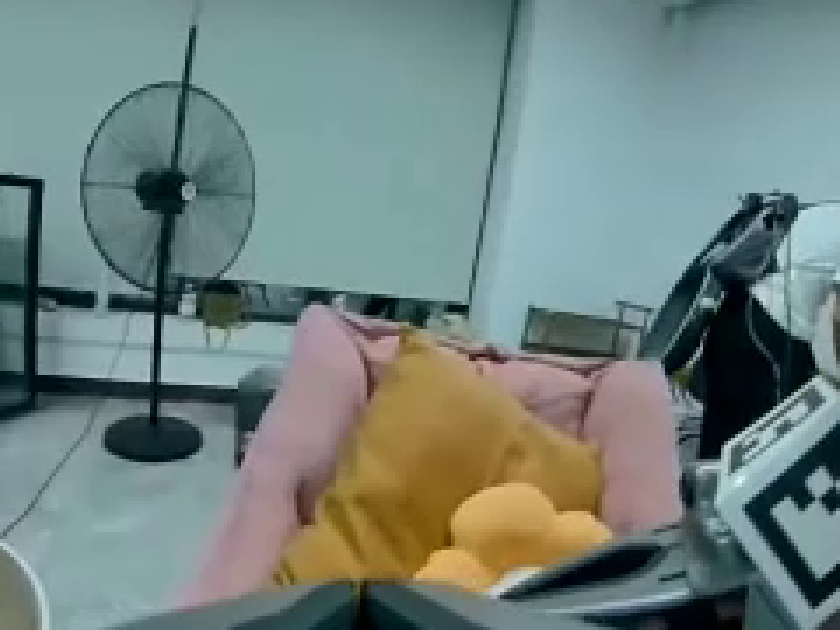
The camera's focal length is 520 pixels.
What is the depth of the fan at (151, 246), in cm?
198.7
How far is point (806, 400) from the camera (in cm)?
18.5
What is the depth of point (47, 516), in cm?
148.2
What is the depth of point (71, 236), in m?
2.456
